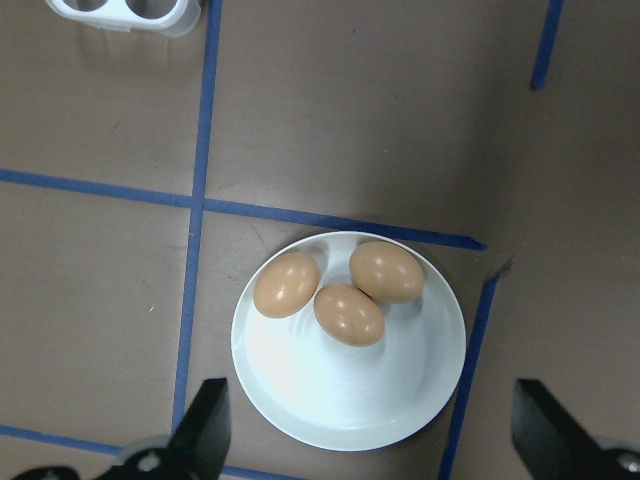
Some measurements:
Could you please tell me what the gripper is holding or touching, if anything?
The gripper is open and isn't holding anything.
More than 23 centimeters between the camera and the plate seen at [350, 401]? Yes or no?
yes
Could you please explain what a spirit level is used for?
A spirit level is used to check whether a surface is perfectly horizontal or vertical.
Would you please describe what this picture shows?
A white plate with three brown eggs on it sits on a brownish surface marked with blue tape lines, with dark gripper fingers at the bottom edge and part of a white object with round openings at the top left.
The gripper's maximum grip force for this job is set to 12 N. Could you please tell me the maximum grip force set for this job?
12 N
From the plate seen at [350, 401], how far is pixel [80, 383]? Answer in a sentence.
The distance of the plate seen at [350, 401] from pixel [80, 383] is about 23.5 centimeters.
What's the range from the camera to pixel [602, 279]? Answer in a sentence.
By my estimate, pixel [602, 279] is 35.6 centimeters from the camera.
